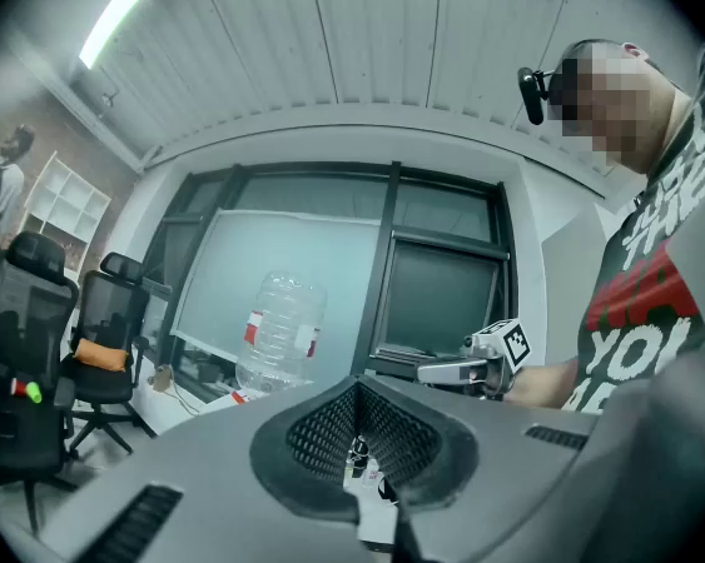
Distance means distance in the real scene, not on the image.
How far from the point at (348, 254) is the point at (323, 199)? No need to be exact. Roughly 0.6 meters.
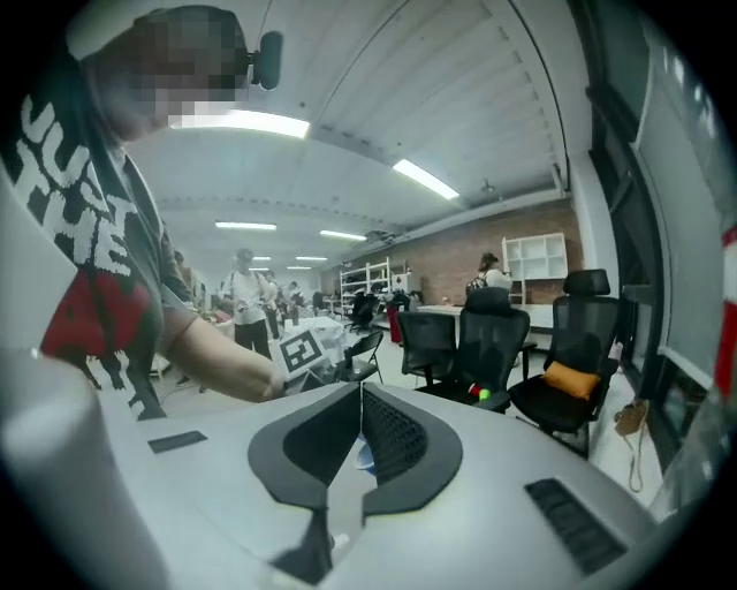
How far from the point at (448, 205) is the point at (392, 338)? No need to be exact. Roughly 3.0 meters.
